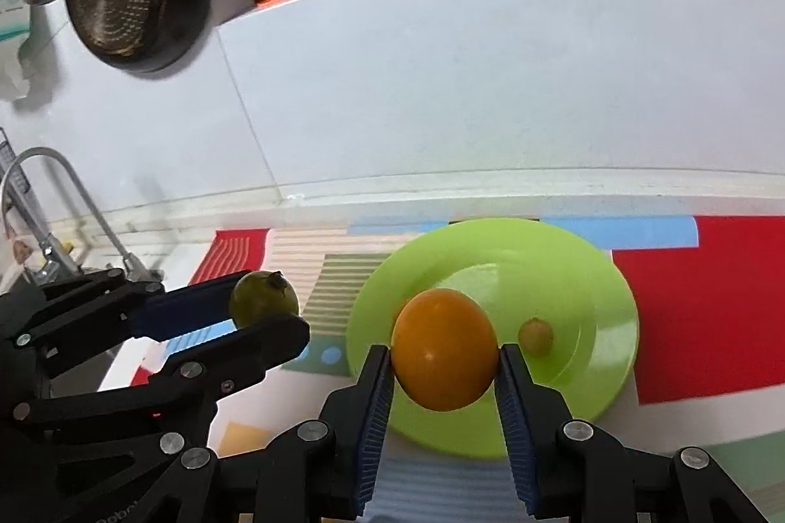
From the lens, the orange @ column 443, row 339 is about 105 millimeters away.
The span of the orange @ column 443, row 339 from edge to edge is 30 millimeters.
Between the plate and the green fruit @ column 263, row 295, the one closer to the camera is the green fruit.
